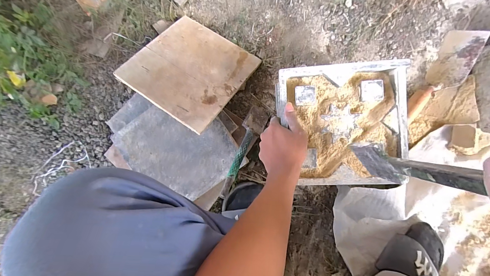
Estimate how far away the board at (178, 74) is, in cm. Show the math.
Edges: (150, 41), (231, 98)
Real size: about 23.6 cm
Apparent size = sqrt((231 - 150)^2 + (98 - 41)^2) = 99 px
Focal length: about 210 px
Depth = focal length * real size / apparent size = 210 * 23.6 / 99 = 50.1 cm
